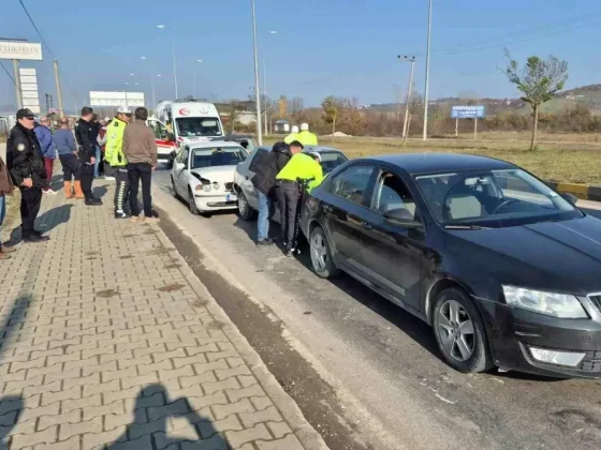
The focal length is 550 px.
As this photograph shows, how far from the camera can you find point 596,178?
14.5 meters

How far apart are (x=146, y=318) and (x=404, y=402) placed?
2571 mm

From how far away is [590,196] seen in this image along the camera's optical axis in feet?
40.2

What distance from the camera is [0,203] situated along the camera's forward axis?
7.31m

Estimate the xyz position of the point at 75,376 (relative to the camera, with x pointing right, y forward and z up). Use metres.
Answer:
(-1.58, 3.93, -1.07)

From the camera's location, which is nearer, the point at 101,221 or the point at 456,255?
the point at 456,255

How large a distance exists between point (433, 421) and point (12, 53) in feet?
198

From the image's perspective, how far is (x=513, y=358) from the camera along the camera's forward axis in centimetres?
352

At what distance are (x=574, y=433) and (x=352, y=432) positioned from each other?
1320 mm

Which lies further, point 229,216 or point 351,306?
point 229,216

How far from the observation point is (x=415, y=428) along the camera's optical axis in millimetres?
3321

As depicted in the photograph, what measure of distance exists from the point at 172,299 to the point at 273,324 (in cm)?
118

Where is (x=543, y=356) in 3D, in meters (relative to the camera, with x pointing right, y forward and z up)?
(1.54, 3.42, -0.84)

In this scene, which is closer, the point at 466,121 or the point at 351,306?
the point at 351,306

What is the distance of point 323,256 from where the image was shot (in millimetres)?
6358

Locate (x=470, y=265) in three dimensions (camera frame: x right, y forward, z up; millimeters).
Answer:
(1192, 3798, -282)

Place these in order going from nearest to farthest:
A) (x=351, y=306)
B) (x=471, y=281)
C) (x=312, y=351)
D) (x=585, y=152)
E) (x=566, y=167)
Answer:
(x=471, y=281) < (x=312, y=351) < (x=351, y=306) < (x=566, y=167) < (x=585, y=152)

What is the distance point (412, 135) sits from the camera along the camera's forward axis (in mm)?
63349

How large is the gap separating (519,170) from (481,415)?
265cm

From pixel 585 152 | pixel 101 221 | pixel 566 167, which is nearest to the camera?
pixel 101 221

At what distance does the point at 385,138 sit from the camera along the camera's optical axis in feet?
180

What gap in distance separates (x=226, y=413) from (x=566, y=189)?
469 inches

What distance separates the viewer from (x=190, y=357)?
4198 mm
